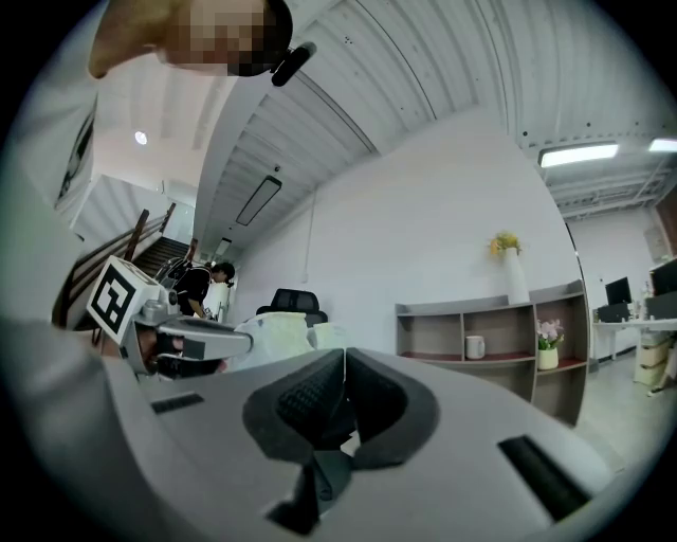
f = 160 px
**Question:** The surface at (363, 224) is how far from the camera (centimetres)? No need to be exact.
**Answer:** Close to 128 cm.

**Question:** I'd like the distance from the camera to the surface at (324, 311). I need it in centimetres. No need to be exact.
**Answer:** 132 cm or so.

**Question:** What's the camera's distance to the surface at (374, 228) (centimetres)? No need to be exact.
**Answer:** Approximately 118 cm.

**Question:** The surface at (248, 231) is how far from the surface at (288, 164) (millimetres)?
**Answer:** About 2103 mm.

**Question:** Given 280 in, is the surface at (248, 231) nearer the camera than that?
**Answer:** yes

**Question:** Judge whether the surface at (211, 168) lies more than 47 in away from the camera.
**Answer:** yes

